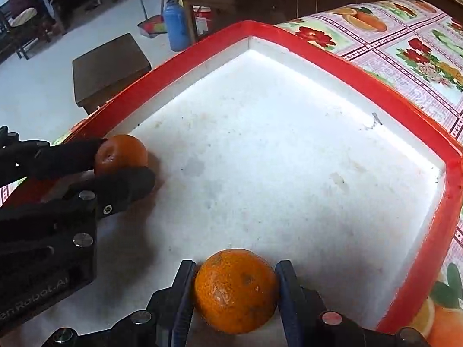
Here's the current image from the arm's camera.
Report the depth value at the paler orange. Roughly is fine. Say it as you would aloud.
Four inches.

